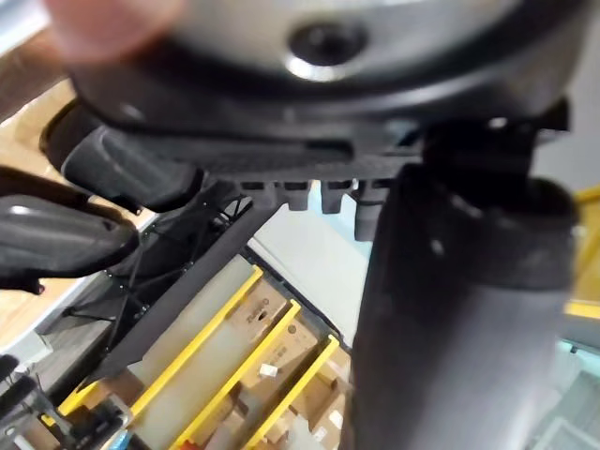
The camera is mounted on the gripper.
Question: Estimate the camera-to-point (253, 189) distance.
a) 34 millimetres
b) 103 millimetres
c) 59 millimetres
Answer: b)

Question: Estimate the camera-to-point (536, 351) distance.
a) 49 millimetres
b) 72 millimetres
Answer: a)

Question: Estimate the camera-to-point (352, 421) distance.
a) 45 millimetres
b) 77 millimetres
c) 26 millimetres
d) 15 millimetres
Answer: b)

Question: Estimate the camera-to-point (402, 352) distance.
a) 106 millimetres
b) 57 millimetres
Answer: b)

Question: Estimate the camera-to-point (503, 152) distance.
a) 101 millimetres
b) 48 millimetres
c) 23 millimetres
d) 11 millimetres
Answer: b)

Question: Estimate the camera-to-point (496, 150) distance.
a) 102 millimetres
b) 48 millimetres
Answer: b)

